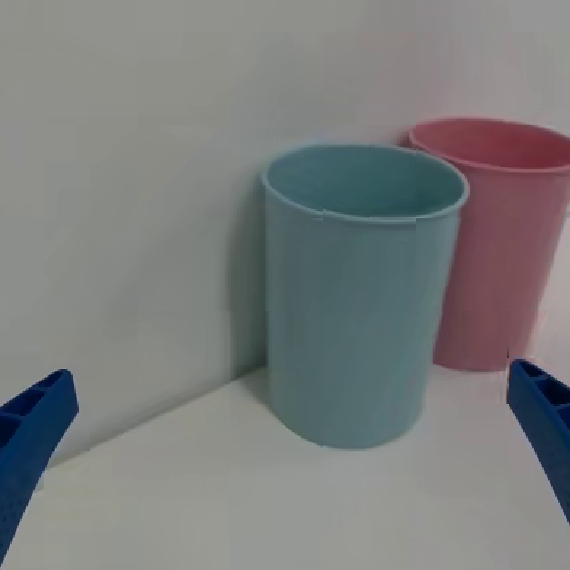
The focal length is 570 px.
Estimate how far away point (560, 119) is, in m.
0.782
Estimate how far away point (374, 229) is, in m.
0.392
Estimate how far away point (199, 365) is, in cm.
53.2
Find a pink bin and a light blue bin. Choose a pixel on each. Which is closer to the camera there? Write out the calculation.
Pink bin: at (511, 226), depth ≈ 50.5 cm
Light blue bin: at (358, 265), depth ≈ 40.8 cm
Depths: 40.8 < 50.5
Answer: light blue bin
